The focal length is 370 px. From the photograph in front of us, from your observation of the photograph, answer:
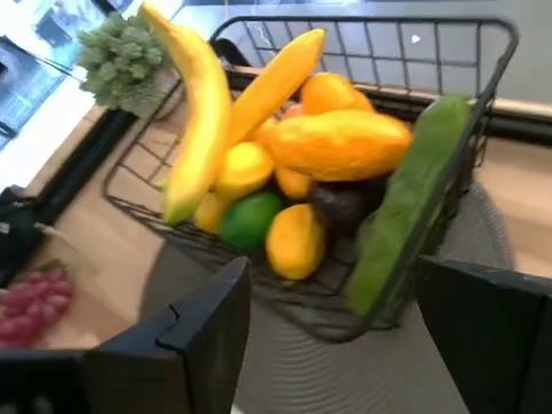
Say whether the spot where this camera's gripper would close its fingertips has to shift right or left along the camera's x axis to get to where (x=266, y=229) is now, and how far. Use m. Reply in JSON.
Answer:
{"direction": "left", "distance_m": 0.026}

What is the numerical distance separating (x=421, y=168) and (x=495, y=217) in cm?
10.1

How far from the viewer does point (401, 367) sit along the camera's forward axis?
27.1 centimetres

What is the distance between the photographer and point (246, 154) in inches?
13.93

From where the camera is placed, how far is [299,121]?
287 millimetres

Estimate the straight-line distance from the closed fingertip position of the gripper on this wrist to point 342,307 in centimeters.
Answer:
22.0

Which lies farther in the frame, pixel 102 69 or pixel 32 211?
pixel 32 211

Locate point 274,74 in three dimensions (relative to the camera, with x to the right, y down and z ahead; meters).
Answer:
(-0.001, -0.120, 0.339)

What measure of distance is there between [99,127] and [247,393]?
527mm

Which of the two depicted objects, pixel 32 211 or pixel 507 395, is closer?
pixel 507 395

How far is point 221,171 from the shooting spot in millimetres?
344

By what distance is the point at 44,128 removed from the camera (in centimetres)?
310.9

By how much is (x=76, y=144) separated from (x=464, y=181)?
655 mm

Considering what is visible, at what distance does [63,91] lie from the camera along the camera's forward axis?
10.796 feet

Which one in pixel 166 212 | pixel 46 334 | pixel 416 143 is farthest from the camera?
pixel 46 334

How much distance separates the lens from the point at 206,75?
0.345m

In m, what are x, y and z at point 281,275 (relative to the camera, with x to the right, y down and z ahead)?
(0.005, 0.060, 0.331)

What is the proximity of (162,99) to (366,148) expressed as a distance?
0.381m

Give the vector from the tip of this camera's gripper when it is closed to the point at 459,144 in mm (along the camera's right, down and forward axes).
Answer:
(81, -53, 87)

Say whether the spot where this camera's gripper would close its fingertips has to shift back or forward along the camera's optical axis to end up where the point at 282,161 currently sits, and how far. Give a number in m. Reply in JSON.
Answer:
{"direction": "forward", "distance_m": 0.185}

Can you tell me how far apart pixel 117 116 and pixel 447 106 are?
0.564 m

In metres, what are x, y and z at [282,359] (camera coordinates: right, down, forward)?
(0.006, 0.130, 0.318)

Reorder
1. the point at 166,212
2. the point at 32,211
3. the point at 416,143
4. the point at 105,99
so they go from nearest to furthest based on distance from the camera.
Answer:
the point at 416,143, the point at 166,212, the point at 105,99, the point at 32,211

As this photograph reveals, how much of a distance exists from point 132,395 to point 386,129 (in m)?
0.257

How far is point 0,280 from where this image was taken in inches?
22.09

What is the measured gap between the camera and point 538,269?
0.843 feet
